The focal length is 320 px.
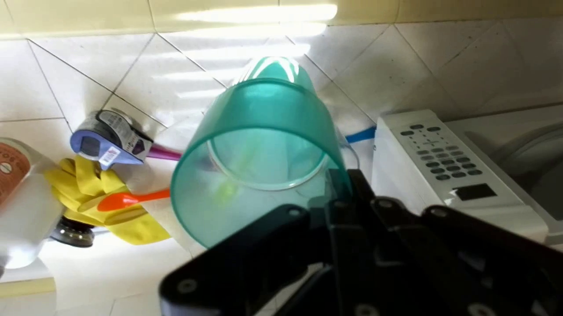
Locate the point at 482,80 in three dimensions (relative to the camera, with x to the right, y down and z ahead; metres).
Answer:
(0.306, -0.122, 0.497)

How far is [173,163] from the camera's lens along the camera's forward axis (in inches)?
20.32

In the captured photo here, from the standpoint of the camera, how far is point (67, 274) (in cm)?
65.0

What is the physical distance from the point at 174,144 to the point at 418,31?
1.273ft

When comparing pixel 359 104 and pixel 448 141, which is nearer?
pixel 448 141

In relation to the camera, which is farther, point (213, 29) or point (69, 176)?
point (69, 176)

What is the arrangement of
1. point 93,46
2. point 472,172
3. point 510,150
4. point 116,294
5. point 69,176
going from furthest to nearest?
point 116,294 → point 510,150 → point 69,176 → point 93,46 → point 472,172

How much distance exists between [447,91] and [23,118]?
2.035ft

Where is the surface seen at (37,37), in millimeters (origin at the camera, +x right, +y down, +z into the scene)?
(-295, -146, 387)

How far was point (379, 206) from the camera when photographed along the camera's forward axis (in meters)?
0.13

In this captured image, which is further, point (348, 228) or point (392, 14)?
point (392, 14)

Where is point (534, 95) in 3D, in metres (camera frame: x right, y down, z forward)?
(0.408, -0.104, 0.525)

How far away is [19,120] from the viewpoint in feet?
1.47

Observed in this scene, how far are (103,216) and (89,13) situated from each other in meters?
0.30

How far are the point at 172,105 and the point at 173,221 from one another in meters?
0.20

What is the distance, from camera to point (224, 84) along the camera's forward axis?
0.45 meters

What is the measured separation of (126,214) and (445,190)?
473mm

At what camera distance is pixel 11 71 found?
0.41 meters

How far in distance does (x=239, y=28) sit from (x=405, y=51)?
232mm

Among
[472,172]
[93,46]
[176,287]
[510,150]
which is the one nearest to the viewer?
[176,287]

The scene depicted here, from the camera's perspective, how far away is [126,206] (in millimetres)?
500

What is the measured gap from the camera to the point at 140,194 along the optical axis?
0.51 metres

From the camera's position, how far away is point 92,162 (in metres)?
0.47
